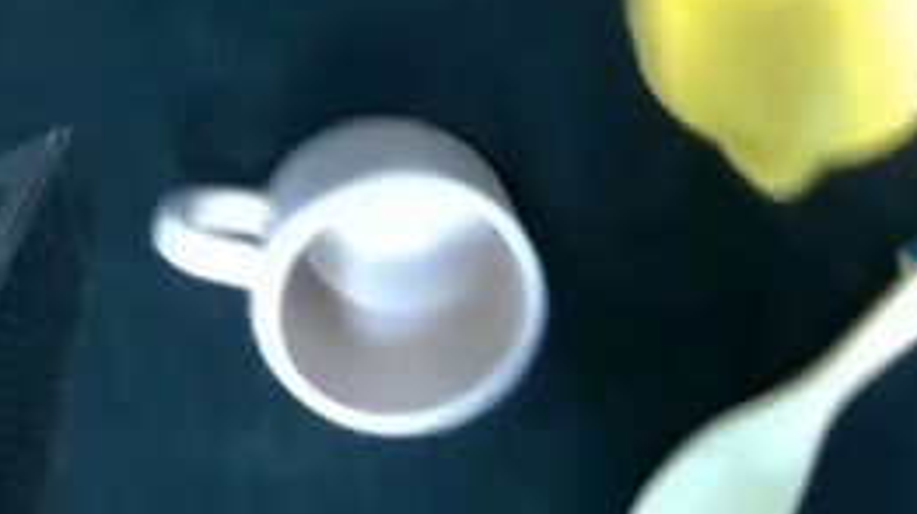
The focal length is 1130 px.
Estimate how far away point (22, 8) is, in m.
0.23
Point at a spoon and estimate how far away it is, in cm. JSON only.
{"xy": [722, 494], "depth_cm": 28.1}
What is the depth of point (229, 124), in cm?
24.0
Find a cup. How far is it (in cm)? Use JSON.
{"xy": [379, 257], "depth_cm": 23.8}
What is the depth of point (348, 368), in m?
0.23
